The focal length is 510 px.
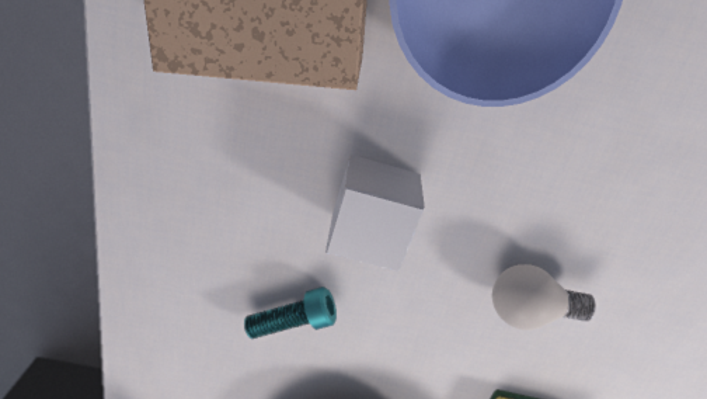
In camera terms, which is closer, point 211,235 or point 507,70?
point 507,70

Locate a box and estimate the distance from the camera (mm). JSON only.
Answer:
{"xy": [257, 23], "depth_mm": 193}

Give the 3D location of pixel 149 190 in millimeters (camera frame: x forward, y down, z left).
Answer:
(296, -5, 117)

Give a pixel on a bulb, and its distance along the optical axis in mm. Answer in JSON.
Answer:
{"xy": [537, 298], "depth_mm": 275}

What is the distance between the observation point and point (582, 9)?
0.738 feet

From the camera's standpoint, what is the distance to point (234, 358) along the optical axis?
0.357 meters

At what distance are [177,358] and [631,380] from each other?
0.320 m

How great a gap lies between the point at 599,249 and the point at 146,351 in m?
0.308

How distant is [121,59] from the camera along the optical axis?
0.261 m

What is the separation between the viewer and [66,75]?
1189 millimetres

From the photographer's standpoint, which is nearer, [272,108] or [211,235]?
[272,108]

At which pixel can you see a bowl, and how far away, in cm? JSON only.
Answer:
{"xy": [502, 25], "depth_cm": 23.9}

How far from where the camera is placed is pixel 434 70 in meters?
0.235

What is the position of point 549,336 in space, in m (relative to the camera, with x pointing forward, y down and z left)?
(0.331, 0.091, -0.130)

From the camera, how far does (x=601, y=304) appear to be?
0.316 meters

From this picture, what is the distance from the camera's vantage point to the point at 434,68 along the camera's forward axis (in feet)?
0.772

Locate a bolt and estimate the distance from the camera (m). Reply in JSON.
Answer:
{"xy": [295, 315], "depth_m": 0.312}

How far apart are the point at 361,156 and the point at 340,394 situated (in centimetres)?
18.9

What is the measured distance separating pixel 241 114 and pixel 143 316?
0.165m

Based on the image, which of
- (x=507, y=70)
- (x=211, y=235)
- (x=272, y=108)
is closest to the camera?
(x=507, y=70)

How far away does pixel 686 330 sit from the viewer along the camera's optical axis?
12.69 inches
